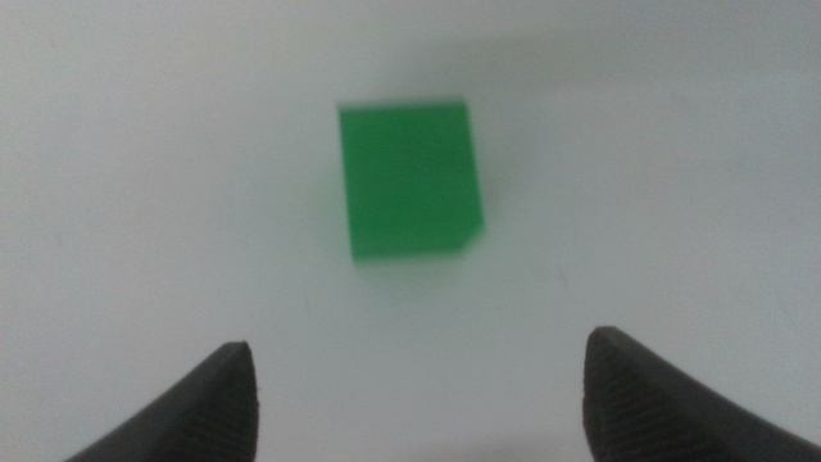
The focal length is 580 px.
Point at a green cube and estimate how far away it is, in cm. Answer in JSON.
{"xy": [412, 185], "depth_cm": 21.5}
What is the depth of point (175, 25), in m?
0.28
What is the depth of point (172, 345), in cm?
24.3
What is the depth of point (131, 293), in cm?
24.6
